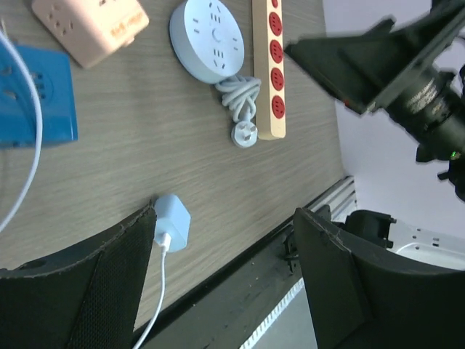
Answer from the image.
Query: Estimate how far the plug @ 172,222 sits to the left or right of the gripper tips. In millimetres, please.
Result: left by 54 mm
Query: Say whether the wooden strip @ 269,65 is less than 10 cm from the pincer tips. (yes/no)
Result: no
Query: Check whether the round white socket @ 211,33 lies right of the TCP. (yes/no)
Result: no
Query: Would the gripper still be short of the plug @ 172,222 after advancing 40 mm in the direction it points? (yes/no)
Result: yes
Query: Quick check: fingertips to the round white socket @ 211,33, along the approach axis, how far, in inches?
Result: about 10 in
